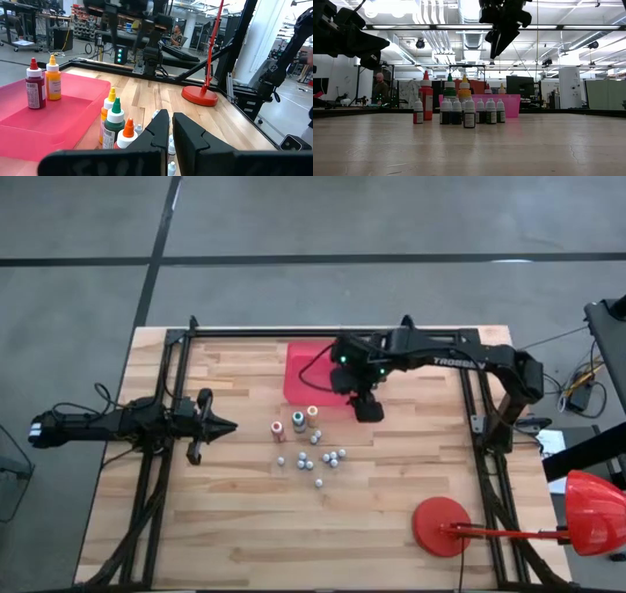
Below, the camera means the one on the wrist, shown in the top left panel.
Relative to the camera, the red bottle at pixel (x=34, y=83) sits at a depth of 14.5 inches.
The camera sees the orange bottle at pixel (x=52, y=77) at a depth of 16.5 inches.
